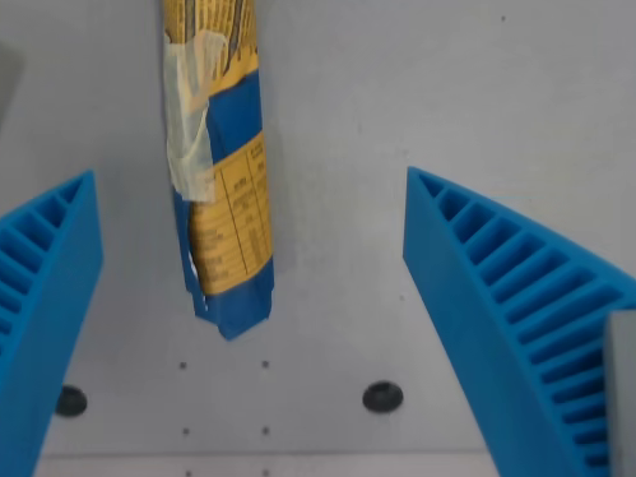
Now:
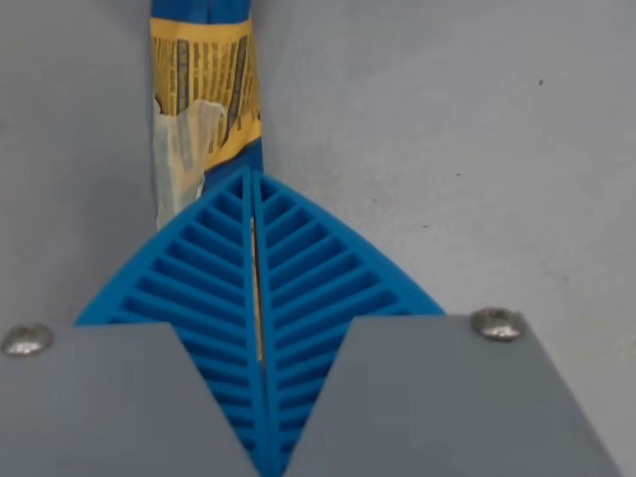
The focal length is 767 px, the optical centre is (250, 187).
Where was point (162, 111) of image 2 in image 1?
[172, 41]
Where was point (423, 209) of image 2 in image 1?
[403, 136]
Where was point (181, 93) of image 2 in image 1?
[189, 24]
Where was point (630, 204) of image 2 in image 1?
[586, 130]
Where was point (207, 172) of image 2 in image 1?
[211, 98]
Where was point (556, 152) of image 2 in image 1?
[520, 82]
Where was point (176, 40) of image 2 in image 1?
out of view
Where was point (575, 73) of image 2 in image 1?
[536, 10]
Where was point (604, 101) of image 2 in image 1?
[562, 35]
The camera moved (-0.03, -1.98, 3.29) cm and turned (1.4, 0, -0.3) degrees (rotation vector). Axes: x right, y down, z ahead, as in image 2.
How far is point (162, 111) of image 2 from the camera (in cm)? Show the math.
Same point in image 1: (172, 41)
Lens distortion: small
Without the rotation = (172, 41) rotated by (-1.4, 0, 0.3) degrees = (173, 60)
Parallax in y = 60 - 111 = -51 px
Pixels from centre = 60 - 187 = -127 px
Depth = (focal length · move down - pixels from centre · move ahead) / parallax = (767 · (-1.98) - (-127) · 3.29) / (-51) = (-1518.66 - (-417.83)) / (-51) = -1100.83 / (-51) = 21.6 cm
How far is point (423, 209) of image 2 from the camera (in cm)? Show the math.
Same point in image 1: (403, 136)
Lens distortion: small
Without the rotation = (403, 136) rotated by (-1.4, 0, 0.3) degrees = (403, 156)
Parallax in y = 156 - 209 = -53 px
Pixels from centre = 156 - 187 = -31 px
Depth = (focal length · move down - pixels from centre · move ahead) / parallax = (767 · (-1.98) - (-31) · 3.29) / (-53) = (-1518.66 - (-101.99)) / (-53) = -1416.67 / (-53) = 26.7 cm
